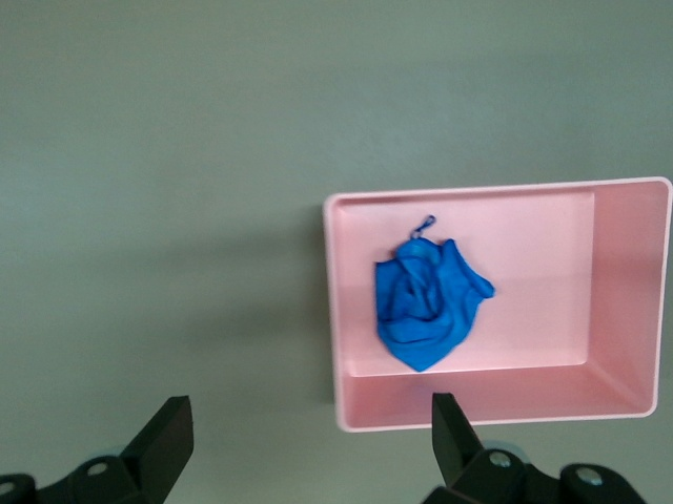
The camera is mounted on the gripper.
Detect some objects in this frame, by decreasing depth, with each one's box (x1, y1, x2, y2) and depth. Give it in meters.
1. pink plastic bin: [324, 177, 672, 432], 0.493 m
2. blue cloth: [375, 217, 494, 372], 0.457 m

